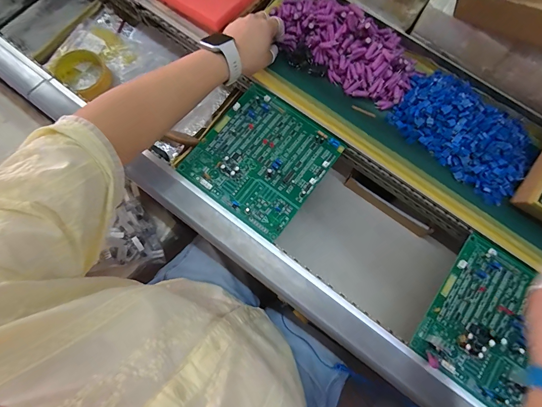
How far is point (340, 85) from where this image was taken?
1.576 feet

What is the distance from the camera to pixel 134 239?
57.8cm

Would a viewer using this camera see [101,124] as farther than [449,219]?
No

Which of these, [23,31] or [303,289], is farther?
[23,31]

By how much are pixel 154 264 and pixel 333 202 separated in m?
0.385

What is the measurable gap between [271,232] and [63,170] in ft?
0.829

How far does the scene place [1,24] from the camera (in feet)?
1.934

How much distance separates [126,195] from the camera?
1.919ft

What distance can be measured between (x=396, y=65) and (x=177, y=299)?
1.467 ft

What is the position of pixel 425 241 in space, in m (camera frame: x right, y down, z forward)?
(0.274, 0.068, 0.541)

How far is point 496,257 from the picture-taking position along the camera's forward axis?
0.421 m

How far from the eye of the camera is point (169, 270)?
0.570m

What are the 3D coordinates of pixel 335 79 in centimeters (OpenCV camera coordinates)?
(10.1, -19.5, 48.1)

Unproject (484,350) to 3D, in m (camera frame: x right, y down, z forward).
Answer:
(0.267, 0.184, 0.380)

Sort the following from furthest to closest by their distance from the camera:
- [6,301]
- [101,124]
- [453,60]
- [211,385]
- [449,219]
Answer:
[453,60] → [449,219] → [101,124] → [211,385] → [6,301]

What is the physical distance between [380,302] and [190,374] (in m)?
0.378

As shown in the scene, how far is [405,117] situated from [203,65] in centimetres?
30.3

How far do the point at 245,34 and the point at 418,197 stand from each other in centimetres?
33.7

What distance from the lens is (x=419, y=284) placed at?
0.525 m

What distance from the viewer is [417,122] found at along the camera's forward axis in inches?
17.89

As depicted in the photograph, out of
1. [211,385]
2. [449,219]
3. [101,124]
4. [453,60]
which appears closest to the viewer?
[211,385]

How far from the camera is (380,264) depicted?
1.833ft

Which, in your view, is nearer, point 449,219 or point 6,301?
point 6,301
